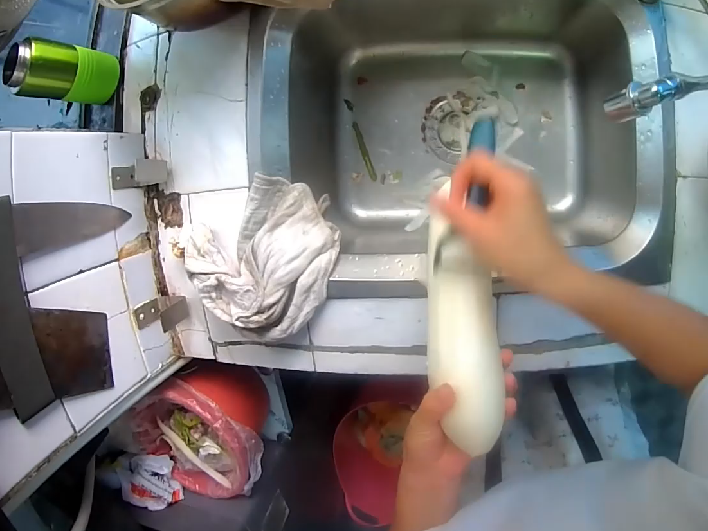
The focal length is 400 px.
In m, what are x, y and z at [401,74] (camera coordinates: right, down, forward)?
(0.066, -0.307, 0.584)

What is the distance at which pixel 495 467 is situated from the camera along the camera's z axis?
0.46m

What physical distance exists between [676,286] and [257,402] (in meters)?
0.69

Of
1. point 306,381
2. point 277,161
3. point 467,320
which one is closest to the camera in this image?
point 467,320

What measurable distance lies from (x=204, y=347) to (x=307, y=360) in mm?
158

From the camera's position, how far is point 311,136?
0.59 m

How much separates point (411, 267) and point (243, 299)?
0.19 meters

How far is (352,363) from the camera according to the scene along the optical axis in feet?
1.61

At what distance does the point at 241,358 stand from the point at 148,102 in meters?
0.37

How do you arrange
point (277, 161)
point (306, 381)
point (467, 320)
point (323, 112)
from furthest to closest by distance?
point (306, 381) → point (323, 112) → point (277, 161) → point (467, 320)

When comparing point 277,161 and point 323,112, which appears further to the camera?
point 323,112

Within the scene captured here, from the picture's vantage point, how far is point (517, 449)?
0.49 metres

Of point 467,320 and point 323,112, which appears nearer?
point 467,320

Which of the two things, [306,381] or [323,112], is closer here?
[323,112]

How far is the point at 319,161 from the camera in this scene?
2.023 ft

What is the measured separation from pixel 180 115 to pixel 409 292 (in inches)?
14.63

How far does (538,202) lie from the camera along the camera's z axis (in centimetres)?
27.3

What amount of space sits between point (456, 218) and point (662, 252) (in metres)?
0.28

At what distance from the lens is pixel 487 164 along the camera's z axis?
0.29 meters

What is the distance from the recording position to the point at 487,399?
303 millimetres

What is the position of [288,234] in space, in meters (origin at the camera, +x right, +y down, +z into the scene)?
(-0.075, -0.034, 0.449)

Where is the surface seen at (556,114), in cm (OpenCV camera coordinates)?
(31.6, -24.4, 54.2)

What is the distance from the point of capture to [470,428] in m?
0.30
